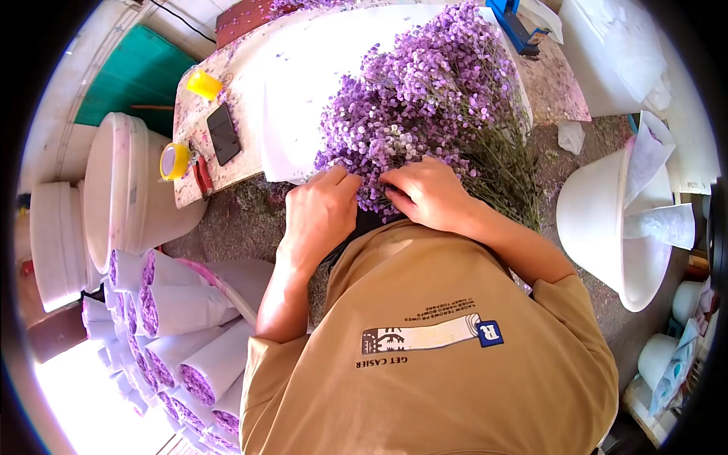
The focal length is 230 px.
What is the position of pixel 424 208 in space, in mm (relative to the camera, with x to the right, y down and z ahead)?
(67, -36, 291)

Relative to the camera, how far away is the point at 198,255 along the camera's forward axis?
4.062 feet

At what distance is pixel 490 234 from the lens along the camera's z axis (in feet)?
0.943

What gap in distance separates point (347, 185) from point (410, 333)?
18.5 centimetres

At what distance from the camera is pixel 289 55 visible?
0.410 m

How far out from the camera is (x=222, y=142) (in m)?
1.260

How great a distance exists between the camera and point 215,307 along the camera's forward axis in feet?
1.566

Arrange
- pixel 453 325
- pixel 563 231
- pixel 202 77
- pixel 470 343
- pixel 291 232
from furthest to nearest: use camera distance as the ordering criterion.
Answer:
pixel 563 231 > pixel 202 77 > pixel 291 232 > pixel 453 325 > pixel 470 343

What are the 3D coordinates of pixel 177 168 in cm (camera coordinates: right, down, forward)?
(-52.7, -18.3, 44.7)

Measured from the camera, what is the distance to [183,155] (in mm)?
455

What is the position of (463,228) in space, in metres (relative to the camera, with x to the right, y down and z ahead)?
(0.121, -0.011, 0.294)

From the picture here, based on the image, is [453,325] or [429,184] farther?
[429,184]

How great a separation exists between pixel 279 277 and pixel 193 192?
17.69 inches

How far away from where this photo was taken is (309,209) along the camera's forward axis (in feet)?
0.883

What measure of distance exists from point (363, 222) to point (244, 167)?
0.311 meters

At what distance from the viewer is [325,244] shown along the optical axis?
279 mm

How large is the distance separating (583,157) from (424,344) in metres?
1.655

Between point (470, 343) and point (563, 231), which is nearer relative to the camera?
point (470, 343)

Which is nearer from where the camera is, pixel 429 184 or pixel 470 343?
pixel 470 343

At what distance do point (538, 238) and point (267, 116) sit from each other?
575mm

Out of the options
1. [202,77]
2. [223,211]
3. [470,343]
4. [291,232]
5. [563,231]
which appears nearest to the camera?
[470,343]

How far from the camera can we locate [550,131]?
3.185ft

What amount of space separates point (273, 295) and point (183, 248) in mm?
1588
